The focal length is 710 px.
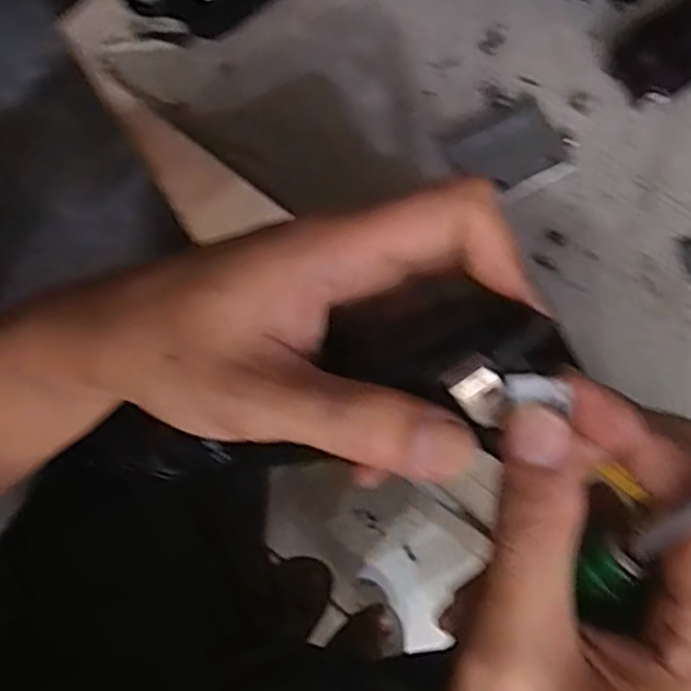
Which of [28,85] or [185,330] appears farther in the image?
[28,85]

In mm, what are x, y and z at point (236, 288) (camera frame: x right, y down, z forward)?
(-31, -16, 213)

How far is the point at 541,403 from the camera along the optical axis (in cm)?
18.3

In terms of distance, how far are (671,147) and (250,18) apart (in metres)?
0.19

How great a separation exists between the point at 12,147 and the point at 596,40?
39.3 cm

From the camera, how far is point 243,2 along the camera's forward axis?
0.32 metres

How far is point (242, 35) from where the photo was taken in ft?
1.07

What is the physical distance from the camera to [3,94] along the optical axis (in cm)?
48.9

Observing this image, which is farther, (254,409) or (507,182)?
(507,182)

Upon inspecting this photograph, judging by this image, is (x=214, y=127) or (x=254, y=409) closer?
(x=254, y=409)

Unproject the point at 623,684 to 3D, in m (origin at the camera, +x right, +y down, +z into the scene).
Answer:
(0.067, 0.082, 0.162)

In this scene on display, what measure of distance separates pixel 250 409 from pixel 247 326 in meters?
0.03

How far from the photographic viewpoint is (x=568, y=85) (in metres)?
0.31

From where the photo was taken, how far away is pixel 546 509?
17.7 centimetres

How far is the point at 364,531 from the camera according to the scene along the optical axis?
112.4 cm

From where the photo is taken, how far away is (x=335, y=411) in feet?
0.64

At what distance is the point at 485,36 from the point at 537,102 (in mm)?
40

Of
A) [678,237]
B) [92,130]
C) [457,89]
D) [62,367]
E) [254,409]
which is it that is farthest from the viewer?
[92,130]

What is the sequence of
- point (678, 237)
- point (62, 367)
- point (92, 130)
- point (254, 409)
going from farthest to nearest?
point (92, 130) > point (678, 237) > point (62, 367) > point (254, 409)

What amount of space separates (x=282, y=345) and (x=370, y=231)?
0.140ft

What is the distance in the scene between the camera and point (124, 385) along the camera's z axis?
222 mm

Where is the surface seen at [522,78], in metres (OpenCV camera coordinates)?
(0.078, -0.116, 0.310)

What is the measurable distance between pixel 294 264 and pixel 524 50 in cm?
17.7
